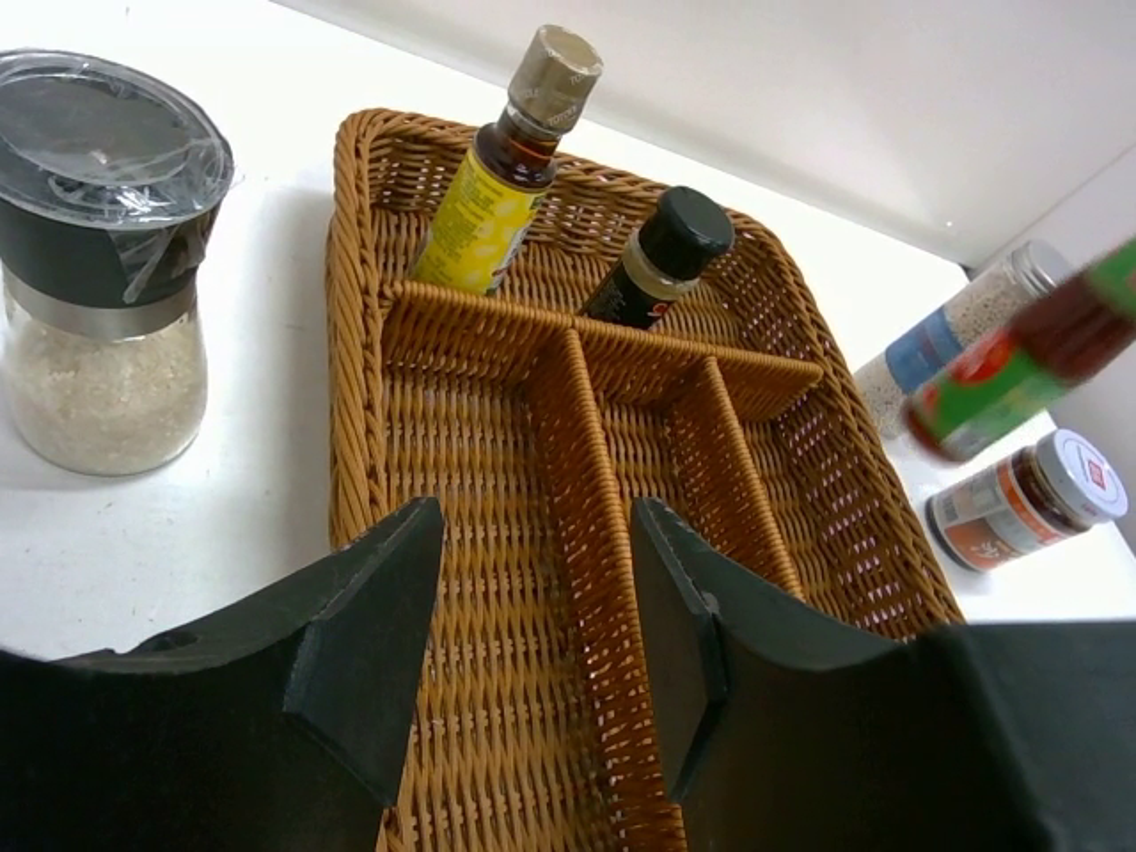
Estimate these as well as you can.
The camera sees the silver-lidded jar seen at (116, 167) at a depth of 169 mm.
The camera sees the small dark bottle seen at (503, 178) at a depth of 277 mm.
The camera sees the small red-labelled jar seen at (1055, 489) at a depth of 411 mm.
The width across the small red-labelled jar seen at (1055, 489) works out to 57 mm.
